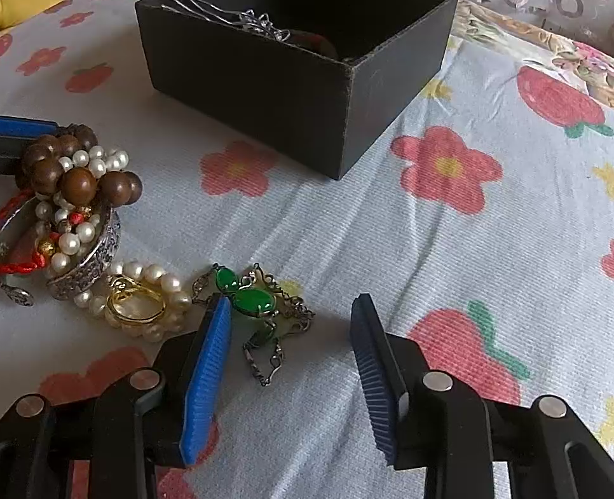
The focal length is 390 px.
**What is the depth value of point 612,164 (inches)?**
7.4

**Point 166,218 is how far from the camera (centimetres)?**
15.1

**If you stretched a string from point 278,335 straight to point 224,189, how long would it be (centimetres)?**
6.9

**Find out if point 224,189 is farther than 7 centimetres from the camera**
Yes

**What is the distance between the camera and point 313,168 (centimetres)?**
16.6

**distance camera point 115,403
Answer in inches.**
2.5

